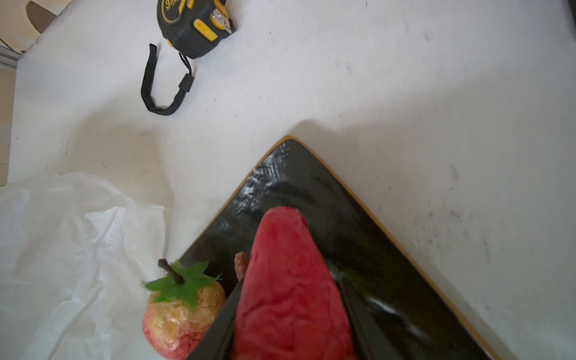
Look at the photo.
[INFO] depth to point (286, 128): 155 mm
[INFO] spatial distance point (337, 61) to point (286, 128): 56 mm
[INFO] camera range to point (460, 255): 106 mm
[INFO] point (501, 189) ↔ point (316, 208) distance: 94 mm
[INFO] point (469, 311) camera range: 103 mm
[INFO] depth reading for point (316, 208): 124 mm
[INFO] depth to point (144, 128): 241 mm
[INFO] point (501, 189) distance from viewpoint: 101 mm
